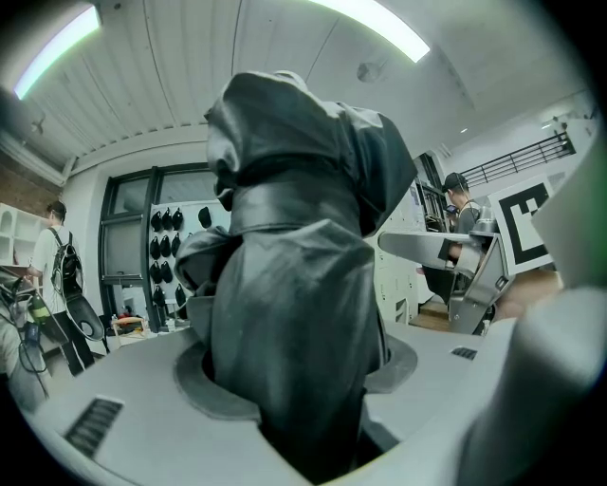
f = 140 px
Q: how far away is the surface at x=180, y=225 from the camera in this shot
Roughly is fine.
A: approximately 146 cm
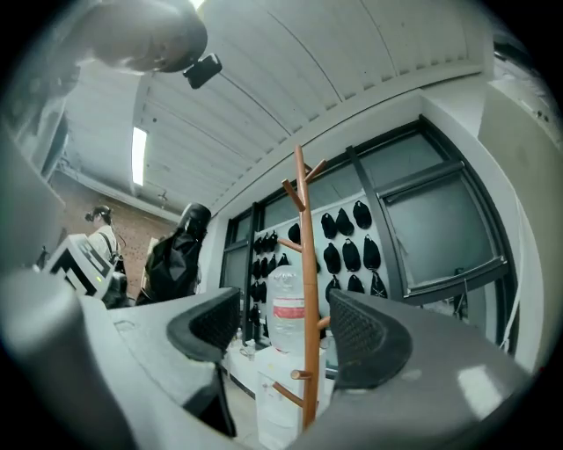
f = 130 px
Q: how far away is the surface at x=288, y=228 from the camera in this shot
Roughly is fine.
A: approximately 165 cm
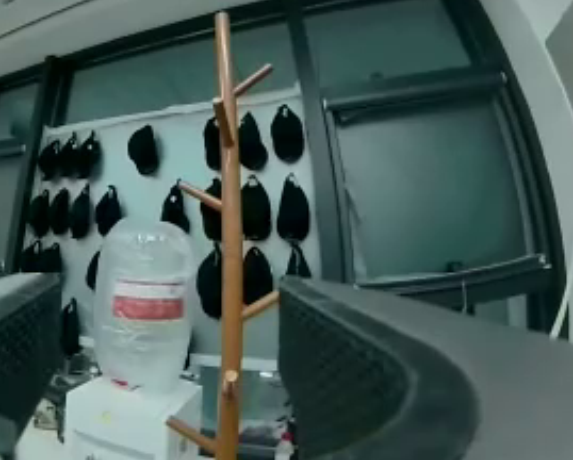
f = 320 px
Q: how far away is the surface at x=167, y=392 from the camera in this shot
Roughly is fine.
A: approximately 86 cm
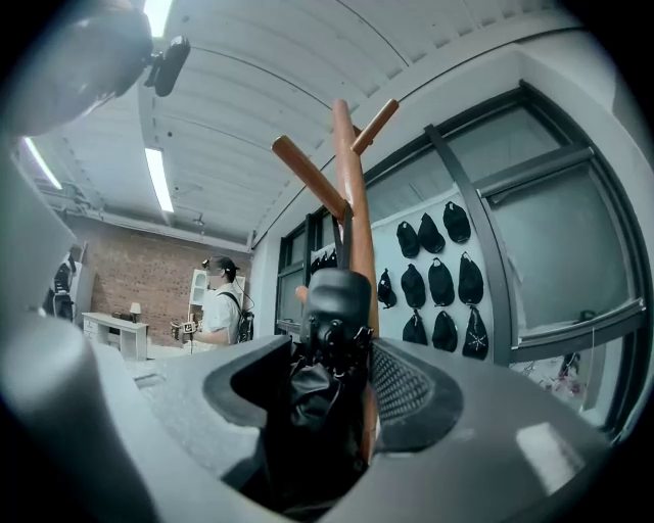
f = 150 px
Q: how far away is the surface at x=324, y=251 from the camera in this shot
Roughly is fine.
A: approximately 175 cm
